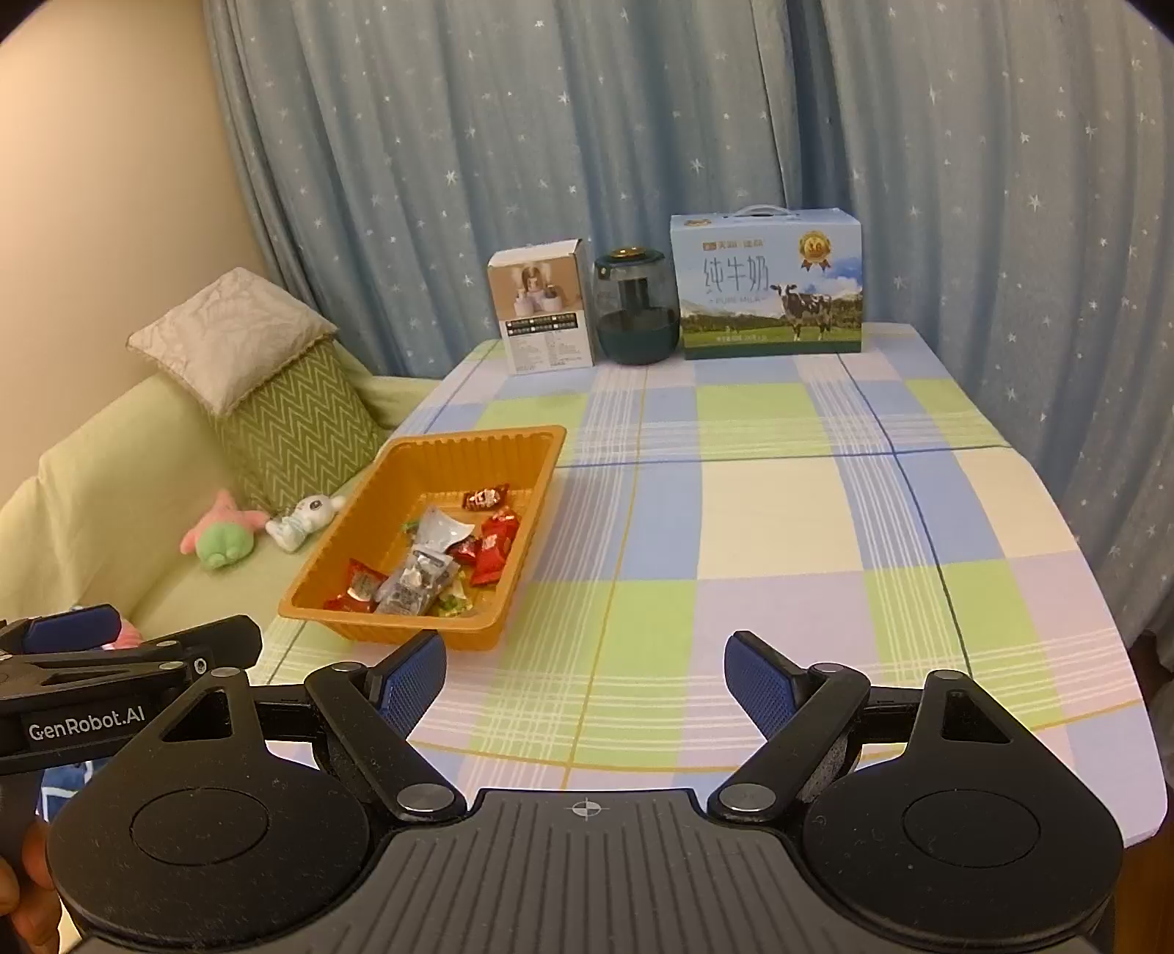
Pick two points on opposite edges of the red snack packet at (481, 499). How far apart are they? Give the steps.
Real size ≈ 5.1 cm
Edge pixels: (462, 504), (507, 494)
Apparent size = √((507 - 462)² + (504 - 494)²) = 46 px
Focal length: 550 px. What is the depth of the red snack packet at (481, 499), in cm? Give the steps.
Depth = focal length · real size / apparent size = 550 · 5.1 / 46 = 61.0 cm
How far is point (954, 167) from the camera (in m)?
0.618
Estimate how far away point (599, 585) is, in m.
0.476
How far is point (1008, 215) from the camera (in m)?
0.615
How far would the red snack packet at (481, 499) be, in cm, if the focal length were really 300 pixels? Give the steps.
Depth = focal length · real size / apparent size = 300 · 5.1 / 46 = 33.3 cm
